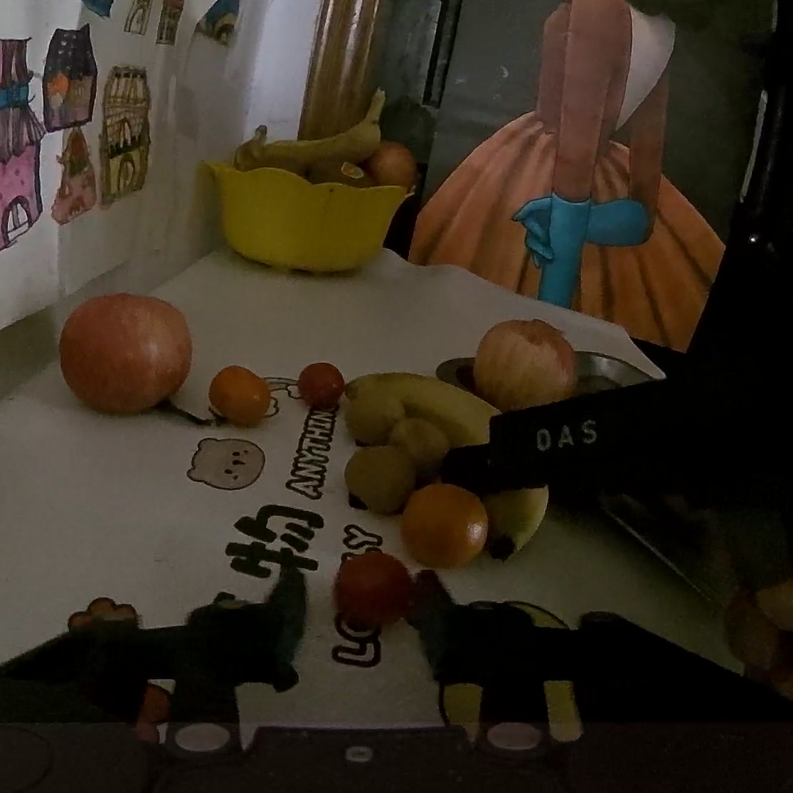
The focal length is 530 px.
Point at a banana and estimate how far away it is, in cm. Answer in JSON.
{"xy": [517, 513], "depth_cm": 19.7}
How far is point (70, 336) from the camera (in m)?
0.219
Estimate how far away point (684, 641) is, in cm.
17.7
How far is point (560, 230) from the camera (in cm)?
80.3
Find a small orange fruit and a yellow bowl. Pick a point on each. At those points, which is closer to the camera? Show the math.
Small orange fruit: at (446, 519), depth ≈ 18.7 cm
Yellow bowl: at (280, 220), depth ≈ 44.4 cm
Comparison: 18.7 < 44.4
Answer: small orange fruit
